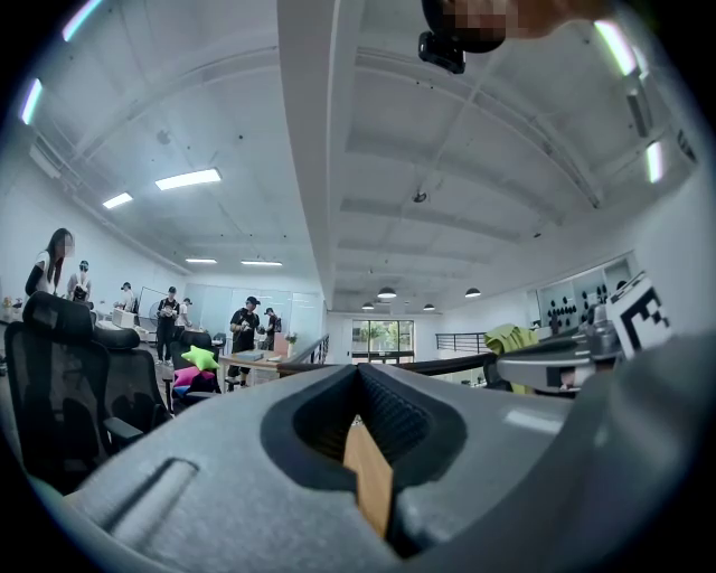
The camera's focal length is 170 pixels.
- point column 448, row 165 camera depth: 2.14 m
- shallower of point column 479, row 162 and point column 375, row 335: Point column 479, row 162
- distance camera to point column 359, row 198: 3.12 m
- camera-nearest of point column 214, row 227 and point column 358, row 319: Point column 214, row 227
